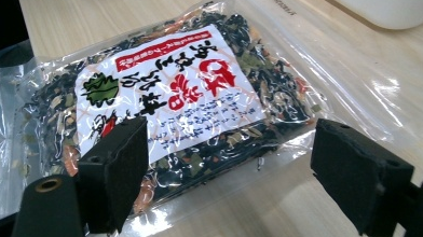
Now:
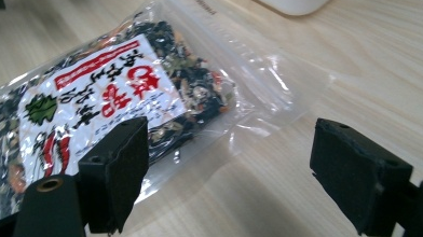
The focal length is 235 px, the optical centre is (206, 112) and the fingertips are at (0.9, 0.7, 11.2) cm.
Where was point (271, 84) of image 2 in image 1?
[368, 103]
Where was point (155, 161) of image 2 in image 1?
[232, 168]
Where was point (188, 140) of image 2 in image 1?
[270, 150]
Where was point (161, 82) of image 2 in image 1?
[237, 81]
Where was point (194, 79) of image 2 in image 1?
[275, 83]
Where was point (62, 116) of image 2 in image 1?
[123, 101]
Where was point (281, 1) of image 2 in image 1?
[375, 11]
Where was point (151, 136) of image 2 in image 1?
[226, 139]
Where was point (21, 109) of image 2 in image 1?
[78, 86]
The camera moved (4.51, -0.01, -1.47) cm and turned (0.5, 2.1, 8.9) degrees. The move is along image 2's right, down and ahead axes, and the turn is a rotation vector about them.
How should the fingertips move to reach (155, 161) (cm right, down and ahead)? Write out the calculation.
In image 1: (232, 168)
Lens distortion: small
With the camera's turn undone = (232, 168) rotated by (-0.5, -2.1, -8.9) degrees = (232, 166)
Parallax in x = 232 − 155 = 77 px
Pixels from centre = 232 − 206 = 26 px
Depth = (focal length × move right − pixels from centre × move ahead) / parallax = (235 × 4.51 − 26 × (-1.47)) / 77 = (1059.85 − (-38.22)) / 77 = 1098.07 / 77 = 14.3 cm
Right of the camera = (x − centre x) × depth / focal length = (155 − 206) × 14.3 / 235 = -3.1 cm
Down from the camera = (y − centre y) × depth / focal length = (161 − 112) × 14.3 / 235 = 3.0 cm
From the fingertips = (right, down, depth) − fingertips = (-3.1, 3.0, 14.3) − (0.9, 0.7, 11.2) = (-4.0, 2.3, 3.1) cm
Between the fingers? no
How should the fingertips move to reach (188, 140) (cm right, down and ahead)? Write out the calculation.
In image 1: (270, 150)
Lens distortion: small
With the camera's turn undone = (270, 150) rotated by (-0.5, -2.1, -8.9) degrees = (266, 142)
Parallax in x = 266 − 188 = 78 px
Pixels from centre = 266 − 206 = 60 px
Depth = (focal length × move right − pixels from centre × move ahead) / parallax = (235 × 4.51 − 60 × (-1.47)) / 78 = (1059.85 − (-88.2)) / 78 = 1148.05 / 78 = 14.7 cm
Right of the camera = (x − centre x) × depth / focal length = (188 − 206) × 14.7 / 235 = -1.1 cm
Down from the camera = (y − centre y) × depth / focal length = (140 − 112) × 14.7 / 235 = 1.8 cm
From the fingertips = (right, down, depth) − fingertips = (-1.1, 1.8, 14.7) − (0.9, 0.7, 11.2) = (-2.0, 1.1, 3.5) cm
Between the fingers? no
